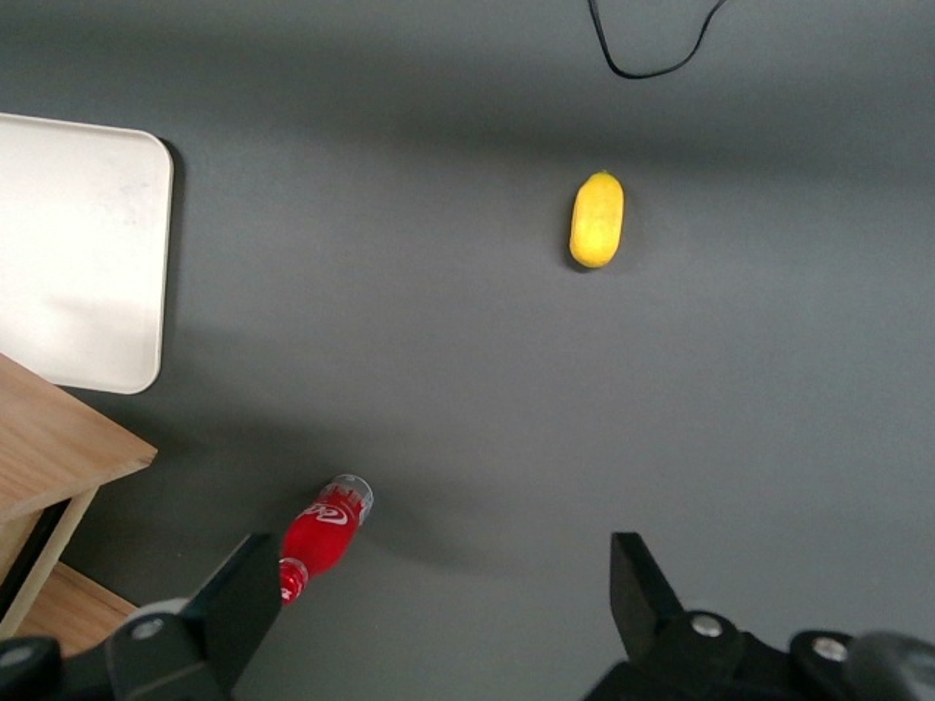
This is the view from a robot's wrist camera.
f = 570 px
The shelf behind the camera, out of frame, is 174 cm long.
Question: How far up or down in the gripper frame must the TCP shift to be aligned with the yellow lemon-like fruit at (595, 222) (millimetres)? Reply in plain English.
Answer: About 124 millimetres up.

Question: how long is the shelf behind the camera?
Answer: The shelf behind the camera is 174 cm long.

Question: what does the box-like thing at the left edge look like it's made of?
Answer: wood, or wood-look board

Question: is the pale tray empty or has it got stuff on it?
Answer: empty, from what's visible

Question: How far does the arm still need to advance before the fingertips are even with the yellow lemon-like fruit at (595, 222) (millimetres)? Reply in plain English.
Answer: The yellow lemon-like fruit at (595, 222): 380 millimetres.

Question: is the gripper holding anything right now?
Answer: No, there's nothing held between the fingers.

